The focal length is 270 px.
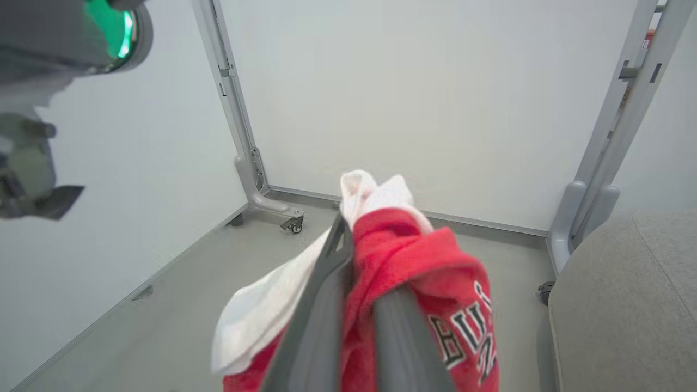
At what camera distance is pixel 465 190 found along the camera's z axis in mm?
715

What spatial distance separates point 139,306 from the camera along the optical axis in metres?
0.673

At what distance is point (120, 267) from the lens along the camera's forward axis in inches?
22.73

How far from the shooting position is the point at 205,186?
29.07 inches

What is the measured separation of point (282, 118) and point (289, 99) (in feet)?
0.221

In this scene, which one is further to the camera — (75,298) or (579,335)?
(75,298)

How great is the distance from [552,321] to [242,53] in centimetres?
94.5

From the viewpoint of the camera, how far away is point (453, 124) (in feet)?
2.115

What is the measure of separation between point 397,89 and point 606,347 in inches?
23.19

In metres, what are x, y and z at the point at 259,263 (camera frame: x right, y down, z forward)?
(-0.255, 0.198, 0.772)

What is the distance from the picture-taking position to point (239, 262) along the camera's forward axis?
2.571 ft

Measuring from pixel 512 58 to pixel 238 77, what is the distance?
71.8 centimetres

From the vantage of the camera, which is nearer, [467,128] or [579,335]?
[579,335]

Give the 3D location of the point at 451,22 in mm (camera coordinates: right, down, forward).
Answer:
(213, -355, 544)

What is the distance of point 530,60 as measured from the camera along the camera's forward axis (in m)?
0.525

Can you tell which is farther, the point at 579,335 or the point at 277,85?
the point at 277,85

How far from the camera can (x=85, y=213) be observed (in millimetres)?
503
